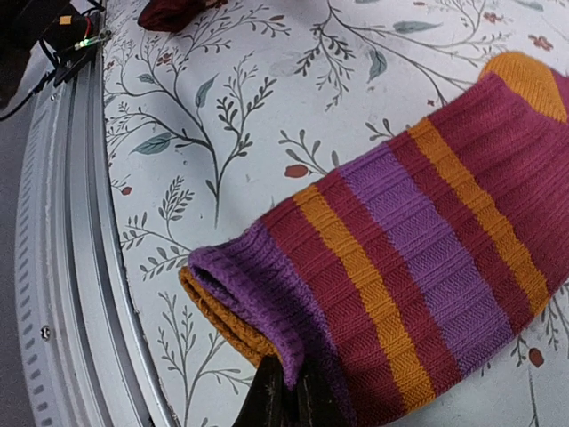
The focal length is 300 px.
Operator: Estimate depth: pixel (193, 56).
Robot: About 7.8 inches
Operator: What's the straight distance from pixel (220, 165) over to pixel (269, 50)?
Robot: About 3.4 inches
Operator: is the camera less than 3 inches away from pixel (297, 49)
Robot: No
